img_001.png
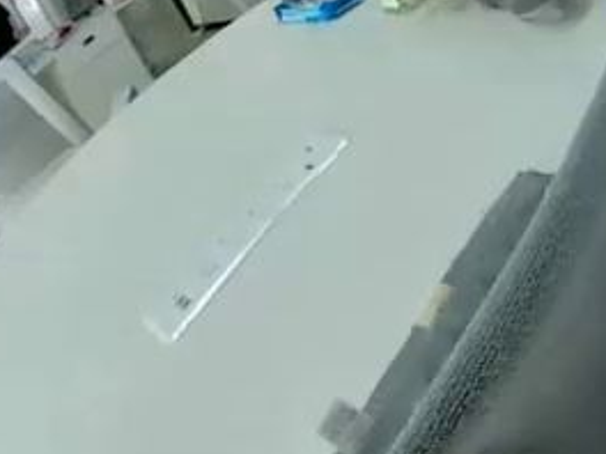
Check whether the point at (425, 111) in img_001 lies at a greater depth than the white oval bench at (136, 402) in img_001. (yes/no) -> yes
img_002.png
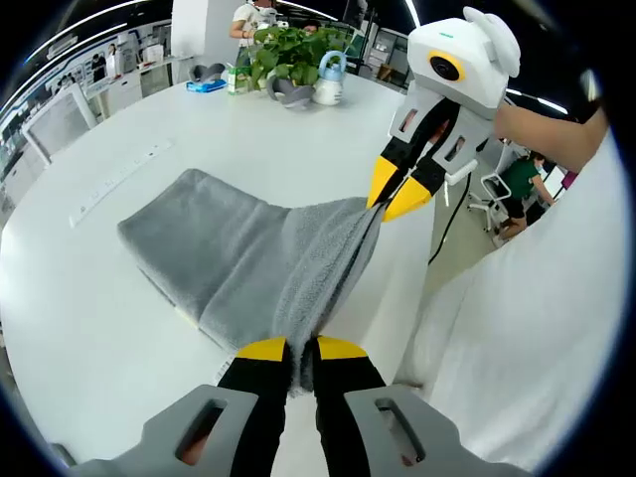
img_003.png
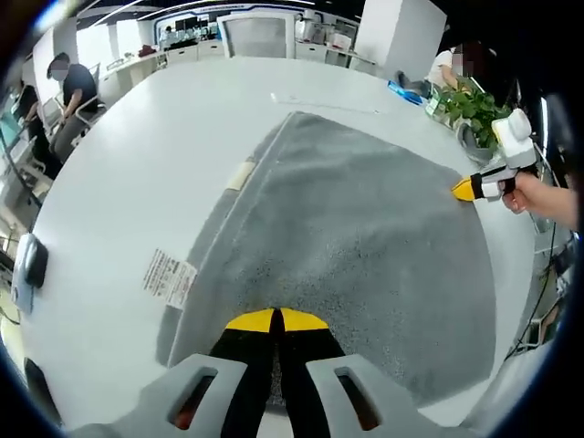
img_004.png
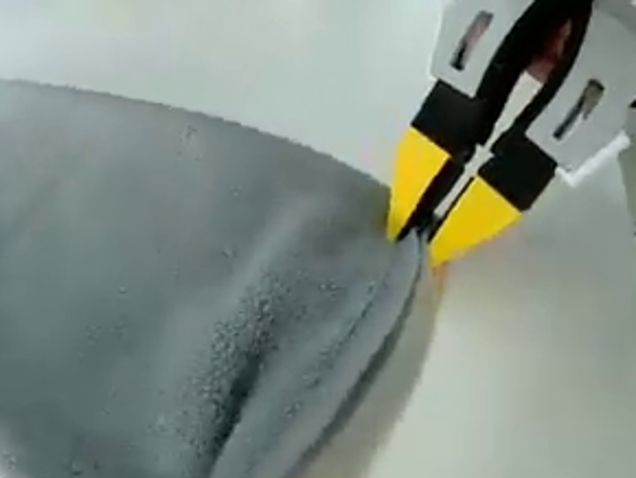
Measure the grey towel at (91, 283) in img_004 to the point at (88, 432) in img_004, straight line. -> 59 millimeters
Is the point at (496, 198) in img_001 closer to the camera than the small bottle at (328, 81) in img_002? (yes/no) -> yes
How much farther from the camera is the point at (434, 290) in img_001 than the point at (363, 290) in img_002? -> 102 millimeters
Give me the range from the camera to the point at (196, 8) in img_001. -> 3738 millimeters
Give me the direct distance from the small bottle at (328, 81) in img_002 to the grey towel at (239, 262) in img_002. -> 641 millimeters
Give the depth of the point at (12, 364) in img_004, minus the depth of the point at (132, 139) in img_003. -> -88 millimeters
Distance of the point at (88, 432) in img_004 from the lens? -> 118 millimeters
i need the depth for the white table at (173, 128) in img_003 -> 231 millimeters
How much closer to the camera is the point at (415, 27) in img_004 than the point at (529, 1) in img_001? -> 156 millimeters
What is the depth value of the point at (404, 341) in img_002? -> 231 millimeters
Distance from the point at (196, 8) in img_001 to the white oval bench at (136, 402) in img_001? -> 3956 millimeters
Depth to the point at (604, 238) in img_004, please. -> 239 millimeters
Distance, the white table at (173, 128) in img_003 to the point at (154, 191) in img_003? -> 131 millimeters
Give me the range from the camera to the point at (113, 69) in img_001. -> 2493 millimeters
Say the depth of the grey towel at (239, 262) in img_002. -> 237 millimeters
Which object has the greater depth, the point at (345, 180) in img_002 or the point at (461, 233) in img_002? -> the point at (461, 233) in img_002
